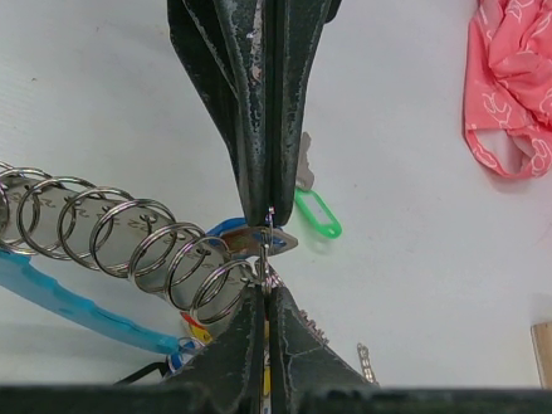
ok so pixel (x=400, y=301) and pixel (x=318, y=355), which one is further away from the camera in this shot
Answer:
pixel (x=400, y=301)
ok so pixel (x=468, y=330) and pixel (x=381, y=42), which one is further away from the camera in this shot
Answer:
pixel (x=381, y=42)
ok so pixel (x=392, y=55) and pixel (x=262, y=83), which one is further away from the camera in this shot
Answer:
pixel (x=392, y=55)
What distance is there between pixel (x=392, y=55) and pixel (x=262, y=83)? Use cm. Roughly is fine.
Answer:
about 39 cm
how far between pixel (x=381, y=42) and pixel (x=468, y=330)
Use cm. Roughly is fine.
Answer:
about 28 cm
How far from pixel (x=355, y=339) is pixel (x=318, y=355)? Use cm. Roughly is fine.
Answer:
about 25 cm
